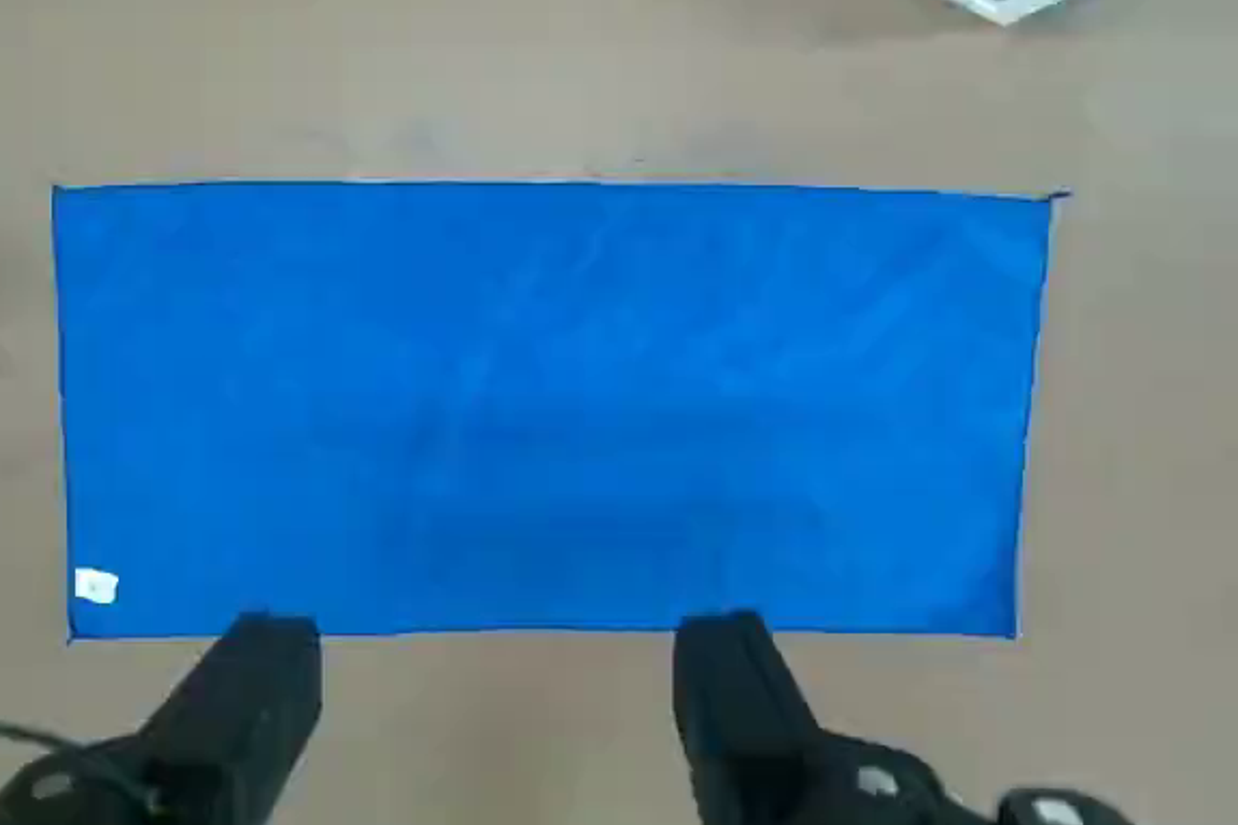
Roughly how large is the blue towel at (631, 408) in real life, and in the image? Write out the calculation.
Real span ≈ 73.1 cm
Opposite edges: (63, 410), (1028, 408)
Span in pixels = √((1028 - 63)² + (410 - 408)²) = 965 px
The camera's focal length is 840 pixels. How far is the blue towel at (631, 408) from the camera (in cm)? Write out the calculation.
Depth = focal length × real span / span in pixels = 840 × 73.1 / 965 = 63.6 cm
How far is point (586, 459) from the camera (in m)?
0.633
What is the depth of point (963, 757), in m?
0.677
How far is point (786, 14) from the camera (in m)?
0.599
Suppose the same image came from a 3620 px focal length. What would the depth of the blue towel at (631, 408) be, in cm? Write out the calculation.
Depth = focal length × real span / span in pixels = 3620 × 73.1 / 965 = 274.2 cm
